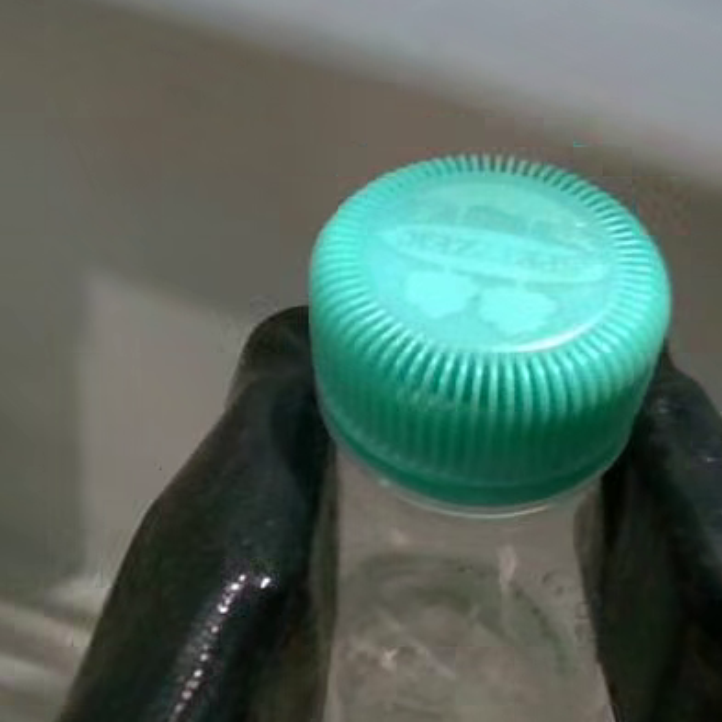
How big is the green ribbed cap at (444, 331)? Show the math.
Real size ≈ 3.2 cm
Opposite edges: (311, 331), (664, 331)
Apparent size = 664 − 311 = 353 px
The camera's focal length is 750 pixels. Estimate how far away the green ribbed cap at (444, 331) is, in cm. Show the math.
Distance from the camera = focal length × real size ÷ apparent size = 750 × 3.2 ÷ 353 = 6.8 cm
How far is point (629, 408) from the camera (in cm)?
6.6
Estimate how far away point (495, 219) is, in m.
0.07
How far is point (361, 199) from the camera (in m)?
0.07
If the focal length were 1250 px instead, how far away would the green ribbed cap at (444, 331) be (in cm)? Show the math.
Distance from the camera = focal length × real size ÷ apparent size = 1250 × 3.2 ÷ 353 = 11.3 cm
